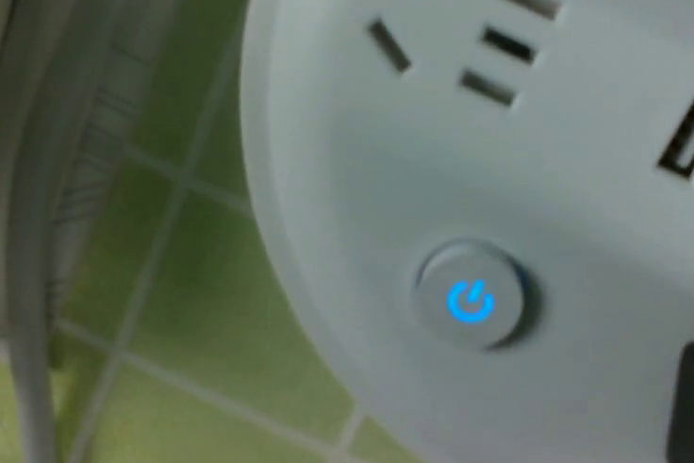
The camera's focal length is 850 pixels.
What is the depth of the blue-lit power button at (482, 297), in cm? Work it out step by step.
True size: about 1.5 cm
Edges: (418, 276), (522, 311)
Apparent size = sqrt((522 - 418)^2 + (311 - 276)^2) = 110 px
Depth = focal length * true size / apparent size = 850 * 1.5 / 110 = 11.6 cm
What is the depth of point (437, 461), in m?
0.135
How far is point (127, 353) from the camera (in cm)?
16.7
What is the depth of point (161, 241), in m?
0.159
